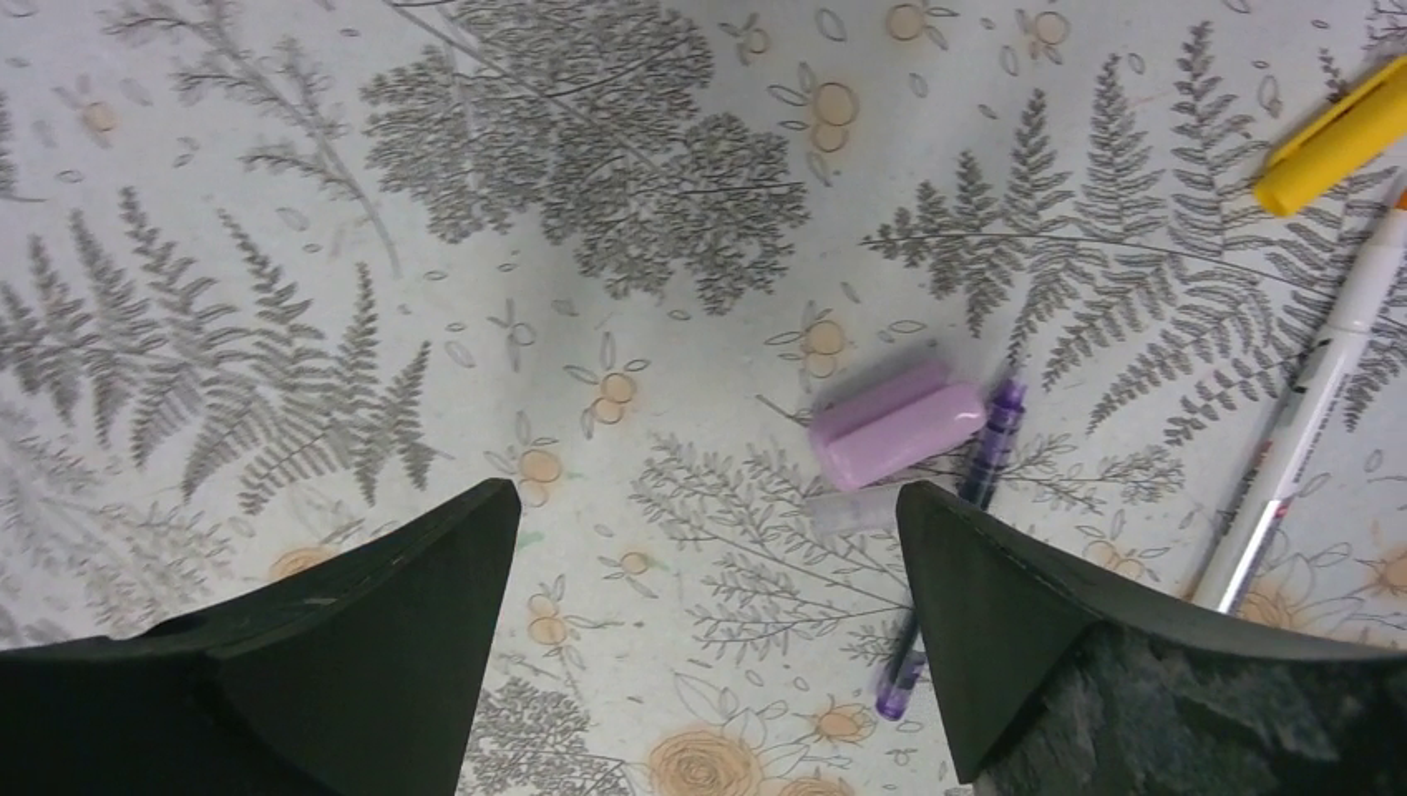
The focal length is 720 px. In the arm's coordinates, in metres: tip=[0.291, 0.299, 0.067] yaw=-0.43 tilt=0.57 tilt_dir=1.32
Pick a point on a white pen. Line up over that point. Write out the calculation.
White pen: at (1276, 471)
Spot straight below the gripper: (732, 403)
Error right in the picture: about 0.145 m
Error up in the picture: about -0.012 m
Picture right, in the arm's axes = (cos(yaw), sin(yaw)) = (cos(-0.43), sin(-0.43)) = (0.909, -0.417)
Picture up, in the arm's axes = (-sin(yaw), cos(yaw)) = (0.417, 0.909)
Move = error right * picture right + error up * picture up = 0.145 * (0.909, -0.417) + (-0.012) * (0.417, 0.909) = (0.127, -0.071) m
Goal = tip + move = (0.291, 0.299) + (0.127, -0.071) = (0.418, 0.228) m
Length of the move = sqrt(0.127^2 + (-0.071)^2) = 0.145 m
Lined up to begin with (within 0.02 m)? 0.145 >= 0.02, so no
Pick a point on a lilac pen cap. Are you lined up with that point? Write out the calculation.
Lilac pen cap: at (925, 423)
Spot straight below the gripper: (732, 403)
Error right in the picture: about 0.051 m
Error up in the picture: about 0.002 m
Picture right, in the arm's axes = (cos(yaw), sin(yaw)) = (cos(-0.43), sin(-0.43)) = (0.909, -0.417)
Picture up, in the arm's axes = (-sin(yaw), cos(yaw)) = (0.417, 0.909)
Move = error right * picture right + error up * picture up = 0.051 * (0.909, -0.417) + 0.002 * (0.417, 0.909) = (0.047, -0.019) m
Goal = tip + move = (0.291, 0.299) + (0.047, -0.019) = (0.338, 0.280) m
Length of the move = sqrt(0.047^2 + (-0.019)^2) = 0.051 m
Lined up (within 0.02 m)? 0.051 >= 0.02, so no
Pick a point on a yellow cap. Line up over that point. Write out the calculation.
Yellow cap: at (1356, 131)
Spot straight below the gripper: (732, 403)
Error right in the picture: about 0.142 m
Error up in the picture: about 0.072 m
Picture right, in the arm's axes = (cos(yaw), sin(yaw)) = (cos(-0.43), sin(-0.43)) = (0.909, -0.417)
Picture up, in the arm's axes = (-sin(yaw), cos(yaw)) = (0.417, 0.909)
Move = error right * picture right + error up * picture up = 0.142 * (0.909, -0.417) + 0.072 * (0.417, 0.909) = (0.159, 0.006) m
Goal = tip + move = (0.291, 0.299) + (0.159, 0.006) = (0.450, 0.305) m
Length of the move = sqrt(0.159^2 + 0.006^2) = 0.159 m
Lined up to begin with (within 0.02 m)? 0.159 >= 0.02, so no
